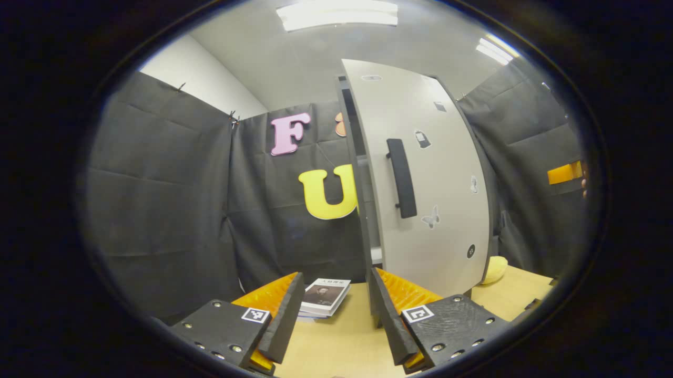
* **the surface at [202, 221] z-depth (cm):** 72.5
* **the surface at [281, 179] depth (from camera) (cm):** 101.9
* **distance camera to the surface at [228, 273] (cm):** 76.0
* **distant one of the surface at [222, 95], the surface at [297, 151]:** surface at [222, 95]
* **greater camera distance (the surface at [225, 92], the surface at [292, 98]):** surface at [292, 98]
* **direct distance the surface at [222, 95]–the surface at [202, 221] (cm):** 174.6
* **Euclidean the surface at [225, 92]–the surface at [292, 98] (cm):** 125.5
